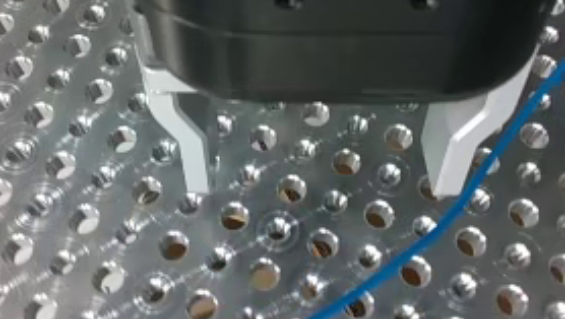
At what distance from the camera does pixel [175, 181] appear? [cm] 19.2 centimetres.
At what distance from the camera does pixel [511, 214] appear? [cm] 19.5 centimetres.
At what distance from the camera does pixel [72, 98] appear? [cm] 20.2 centimetres.
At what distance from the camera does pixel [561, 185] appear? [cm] 19.7 centimetres.
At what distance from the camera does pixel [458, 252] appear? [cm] 18.6 centimetres.
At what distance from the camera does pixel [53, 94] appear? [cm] 20.3 centimetres.
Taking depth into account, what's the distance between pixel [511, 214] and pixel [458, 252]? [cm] 2.4 centimetres.
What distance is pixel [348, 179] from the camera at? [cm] 19.4 centimetres.
